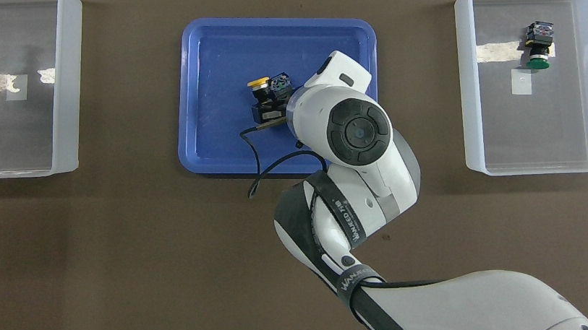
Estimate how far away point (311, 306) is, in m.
0.83
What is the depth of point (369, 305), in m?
0.47
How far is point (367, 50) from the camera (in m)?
0.87
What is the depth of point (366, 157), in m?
0.52
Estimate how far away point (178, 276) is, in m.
0.83
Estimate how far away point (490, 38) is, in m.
0.90
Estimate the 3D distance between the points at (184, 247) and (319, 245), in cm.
39.4
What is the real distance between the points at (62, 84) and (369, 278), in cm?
57.9
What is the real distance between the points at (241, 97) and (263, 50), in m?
0.09
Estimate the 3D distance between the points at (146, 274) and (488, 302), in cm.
61.2
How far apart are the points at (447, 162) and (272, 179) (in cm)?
30.7
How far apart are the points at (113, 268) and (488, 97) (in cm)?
71.5
